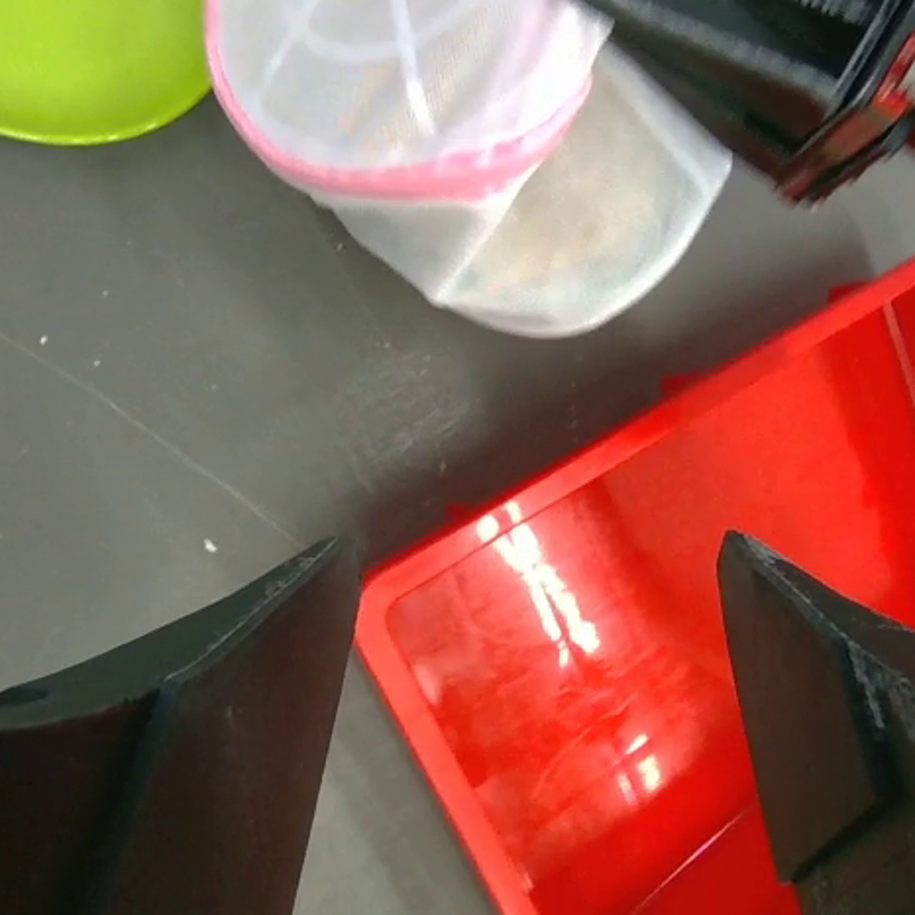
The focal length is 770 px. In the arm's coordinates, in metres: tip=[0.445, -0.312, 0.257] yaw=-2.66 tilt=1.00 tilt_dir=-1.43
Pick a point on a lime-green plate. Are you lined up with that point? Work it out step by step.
Lime-green plate: at (55, 63)
Spot straight below the gripper: (313, 521)
Error right in the image ≈ -0.107 m
Error up in the image ≈ 0.184 m
Image right, in the arm's axes = (cos(yaw), sin(yaw)) = (cos(-2.66), sin(-2.66)) = (-0.886, -0.463)
Image up, in the arm's axes = (-sin(yaw), cos(yaw)) = (0.463, -0.886)
Move = error right · image right + error up · image up = -0.107 · (-0.886, -0.463) + 0.184 · (0.463, -0.886) = (0.180, -0.113) m
Goal = tip + move = (0.445, -0.312) + (0.180, -0.113) = (0.625, -0.425) m
Distance to move = √(0.180² + (-0.113)²) = 0.213 m
Lined up (within 0.02 m)? 0.213 ≥ 0.02, so no
